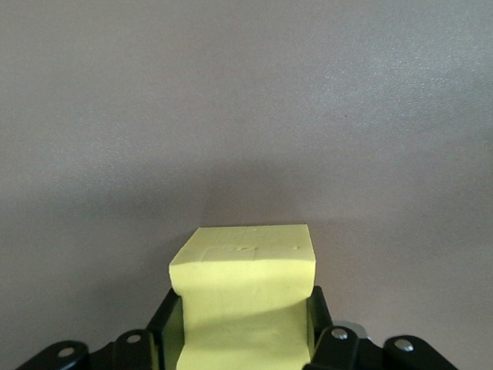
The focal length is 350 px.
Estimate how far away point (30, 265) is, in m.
0.20
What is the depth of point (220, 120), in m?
0.19
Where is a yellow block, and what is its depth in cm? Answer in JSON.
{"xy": [243, 279], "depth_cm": 14.2}
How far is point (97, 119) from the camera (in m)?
0.19
